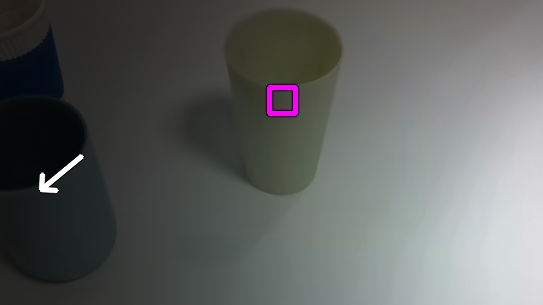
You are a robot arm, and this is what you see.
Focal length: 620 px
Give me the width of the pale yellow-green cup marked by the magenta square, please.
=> 0.063 m
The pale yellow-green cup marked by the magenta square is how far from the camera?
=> 0.359 m
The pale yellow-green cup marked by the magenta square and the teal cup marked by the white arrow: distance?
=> 0.138 m
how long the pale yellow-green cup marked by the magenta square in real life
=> 0.121 m
